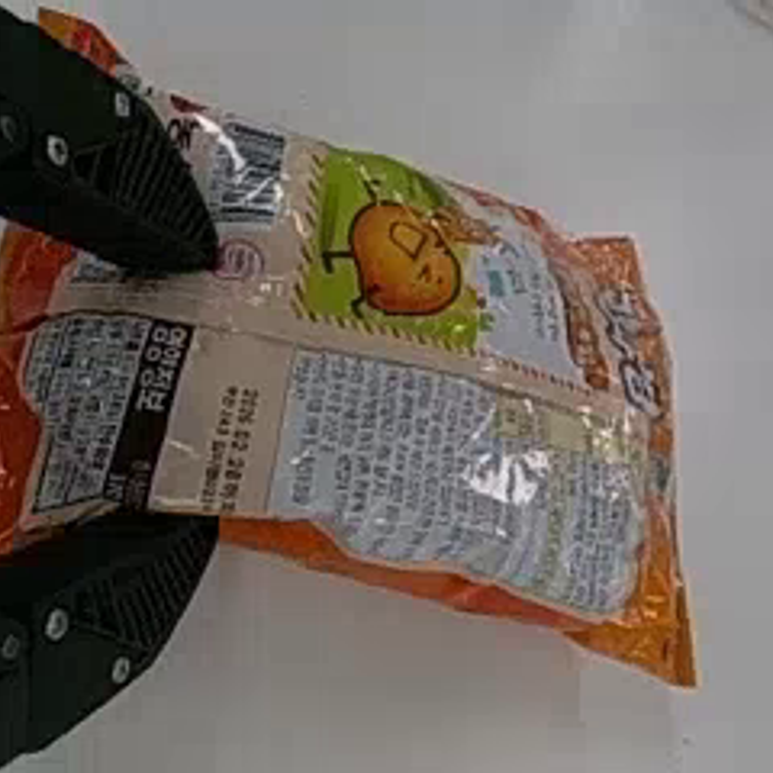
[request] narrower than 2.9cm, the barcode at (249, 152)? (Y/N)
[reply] Y.
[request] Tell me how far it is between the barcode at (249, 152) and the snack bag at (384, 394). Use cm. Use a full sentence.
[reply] The distance from the barcode at (249, 152) to the snack bag at (384, 394) is 7.6cm.
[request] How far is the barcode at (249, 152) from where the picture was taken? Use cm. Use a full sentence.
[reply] The distance between the lens and the barcode at (249, 152) is 19.0cm.
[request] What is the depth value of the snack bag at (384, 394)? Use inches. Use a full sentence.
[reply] Seen from the camera, the snack bag at (384, 394) lies at a depth of 7.2in.
